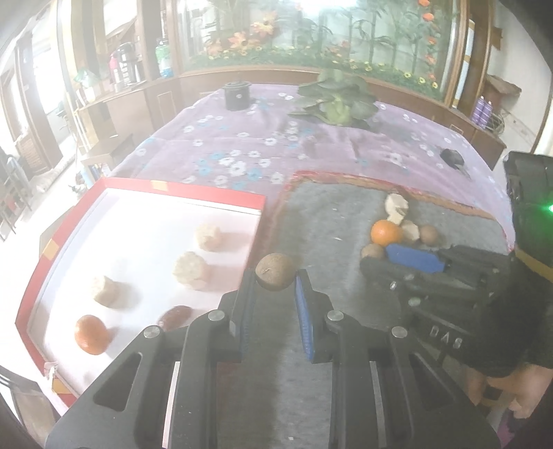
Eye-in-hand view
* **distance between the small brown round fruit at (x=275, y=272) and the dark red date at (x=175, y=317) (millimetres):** 93
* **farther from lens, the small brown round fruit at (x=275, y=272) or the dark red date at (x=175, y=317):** dark red date
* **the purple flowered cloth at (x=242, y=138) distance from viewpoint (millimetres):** 338
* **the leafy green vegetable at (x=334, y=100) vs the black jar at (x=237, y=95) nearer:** leafy green vegetable
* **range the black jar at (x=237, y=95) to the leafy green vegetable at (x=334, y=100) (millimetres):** 216
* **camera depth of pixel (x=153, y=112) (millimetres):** 1120
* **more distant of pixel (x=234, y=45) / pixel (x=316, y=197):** pixel (x=234, y=45)
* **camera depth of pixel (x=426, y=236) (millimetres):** 189
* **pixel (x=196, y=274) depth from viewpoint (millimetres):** 151
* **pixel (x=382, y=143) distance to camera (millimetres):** 337
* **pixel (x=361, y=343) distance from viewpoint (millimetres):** 62
